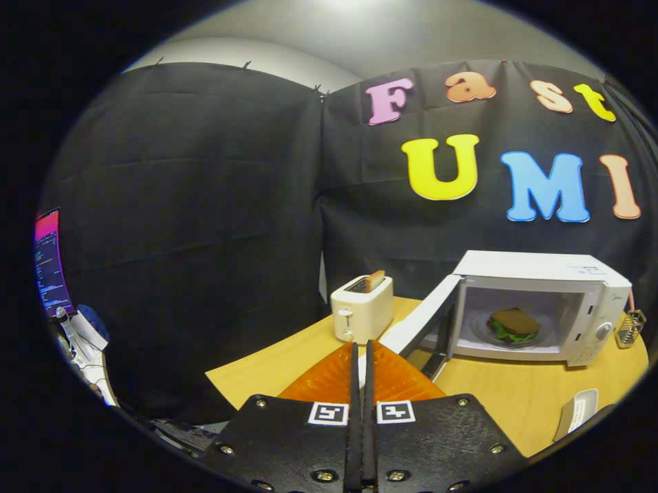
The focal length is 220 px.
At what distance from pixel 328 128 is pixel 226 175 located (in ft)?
2.145

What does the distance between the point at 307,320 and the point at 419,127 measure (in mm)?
1195

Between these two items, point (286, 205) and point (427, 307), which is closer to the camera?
point (427, 307)

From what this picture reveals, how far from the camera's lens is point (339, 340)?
1.929 feet

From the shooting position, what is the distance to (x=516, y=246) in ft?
2.000

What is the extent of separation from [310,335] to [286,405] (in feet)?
2.019

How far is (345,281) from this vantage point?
3.767ft

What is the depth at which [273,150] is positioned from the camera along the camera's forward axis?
0.911m

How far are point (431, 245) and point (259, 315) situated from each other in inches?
31.46

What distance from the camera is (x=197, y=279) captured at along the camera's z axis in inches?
28.23

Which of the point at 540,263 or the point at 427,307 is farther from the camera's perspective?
the point at 540,263

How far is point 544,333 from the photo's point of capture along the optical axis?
32.0cm

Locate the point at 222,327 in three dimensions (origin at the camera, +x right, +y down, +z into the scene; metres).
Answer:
(-0.439, 0.358, 0.771)

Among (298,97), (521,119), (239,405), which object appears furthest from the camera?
(298,97)

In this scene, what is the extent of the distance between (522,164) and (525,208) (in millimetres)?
198

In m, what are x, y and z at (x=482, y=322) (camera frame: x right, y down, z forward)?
(0.402, 0.235, 0.464)

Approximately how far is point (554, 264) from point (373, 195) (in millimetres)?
806

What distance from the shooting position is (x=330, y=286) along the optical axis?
122.9 centimetres

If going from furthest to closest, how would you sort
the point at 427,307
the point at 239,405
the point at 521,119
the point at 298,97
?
the point at 298,97, the point at 521,119, the point at 239,405, the point at 427,307

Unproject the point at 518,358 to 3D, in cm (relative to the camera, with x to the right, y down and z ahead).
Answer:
(41.2, 29.1, 30.3)

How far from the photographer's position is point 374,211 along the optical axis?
996 mm

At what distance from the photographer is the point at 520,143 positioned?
1.725 feet

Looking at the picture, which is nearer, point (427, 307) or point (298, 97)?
point (427, 307)
